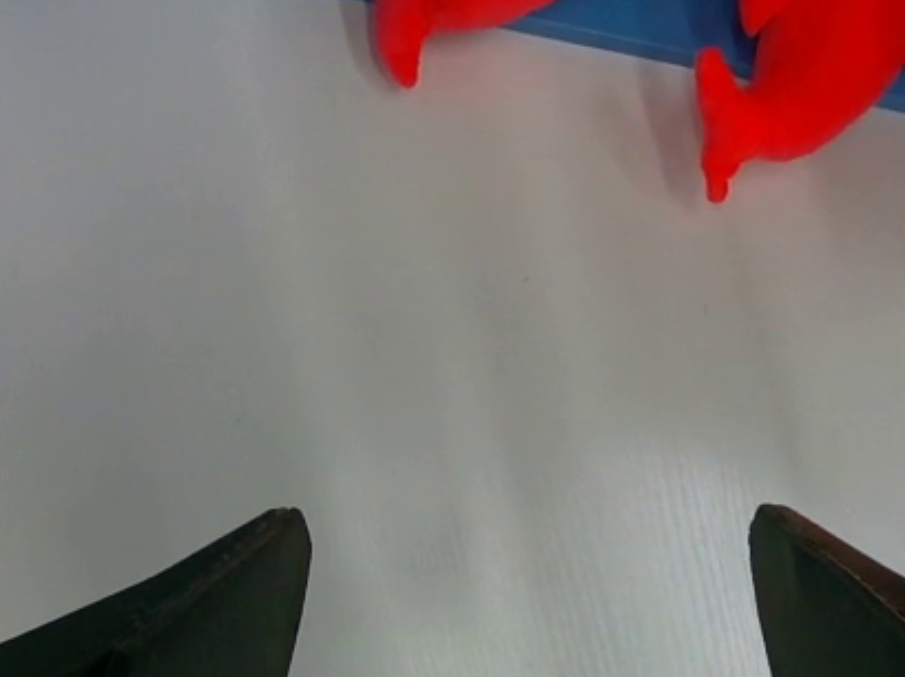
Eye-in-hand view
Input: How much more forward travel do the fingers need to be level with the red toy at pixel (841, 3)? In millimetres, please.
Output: 286 mm
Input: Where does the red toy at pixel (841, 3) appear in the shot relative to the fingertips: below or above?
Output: above
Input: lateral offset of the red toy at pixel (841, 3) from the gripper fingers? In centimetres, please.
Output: 13.1 cm right
